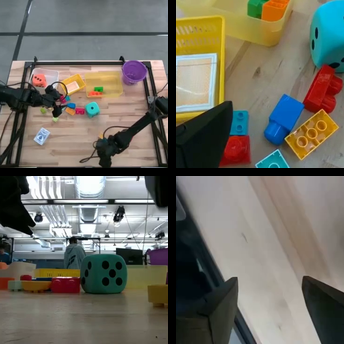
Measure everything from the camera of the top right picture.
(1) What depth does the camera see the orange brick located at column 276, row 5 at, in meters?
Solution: Around 0.290 m
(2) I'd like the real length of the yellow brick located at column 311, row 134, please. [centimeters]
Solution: Around 6.4 cm
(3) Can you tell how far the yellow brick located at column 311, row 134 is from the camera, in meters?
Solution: Around 0.230 m
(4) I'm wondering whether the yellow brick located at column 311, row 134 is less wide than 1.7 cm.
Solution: No
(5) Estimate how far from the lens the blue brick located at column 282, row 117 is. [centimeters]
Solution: Around 22.6 cm
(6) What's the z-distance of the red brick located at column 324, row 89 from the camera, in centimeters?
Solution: Around 24.6 cm
